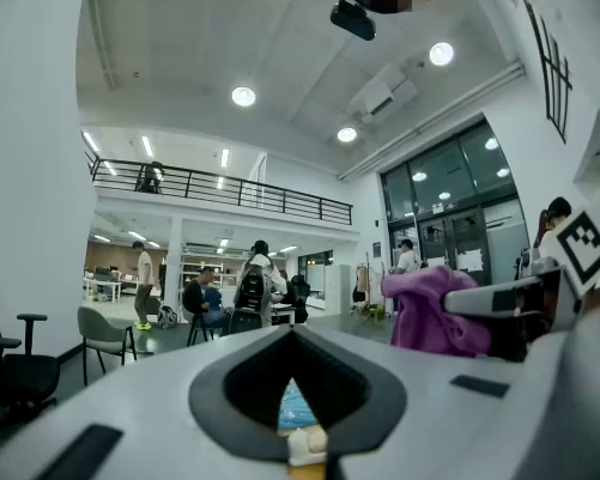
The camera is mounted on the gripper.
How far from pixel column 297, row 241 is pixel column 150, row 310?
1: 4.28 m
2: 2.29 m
1
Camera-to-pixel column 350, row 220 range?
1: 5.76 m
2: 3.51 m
1
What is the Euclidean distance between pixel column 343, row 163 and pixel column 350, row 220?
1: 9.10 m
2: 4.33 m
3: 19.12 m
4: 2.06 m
4
